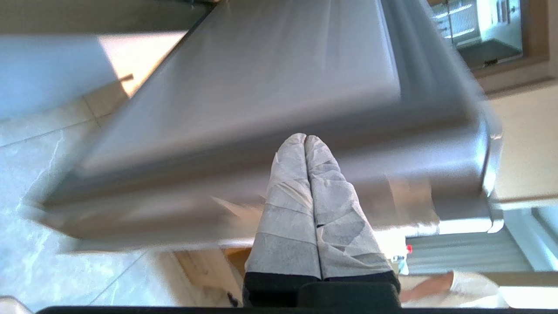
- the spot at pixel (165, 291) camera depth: 1.30 m
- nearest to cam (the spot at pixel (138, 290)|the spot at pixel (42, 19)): the spot at pixel (42, 19)
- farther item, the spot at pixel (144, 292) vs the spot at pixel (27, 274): the spot at pixel (144, 292)
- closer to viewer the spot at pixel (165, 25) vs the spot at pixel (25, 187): the spot at pixel (165, 25)
